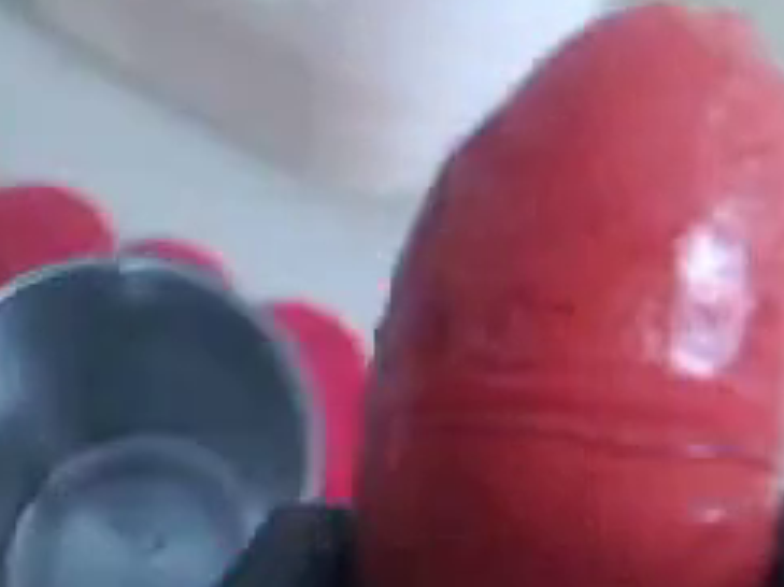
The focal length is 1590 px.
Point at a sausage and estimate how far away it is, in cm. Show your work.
Position in the image: (601, 295)
Endpoints: (360, 492), (771, 531)
Span in the image = √((771 - 360)² + (531 - 492)²) = 413 px
Real span ≈ 2.6 cm
Distance from the camera = focal length × real span / span in the image = 1590 × 2.6 / 413 = 10.0 cm
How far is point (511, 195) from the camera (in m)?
0.100
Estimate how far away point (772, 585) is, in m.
0.101
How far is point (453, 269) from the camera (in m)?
0.100
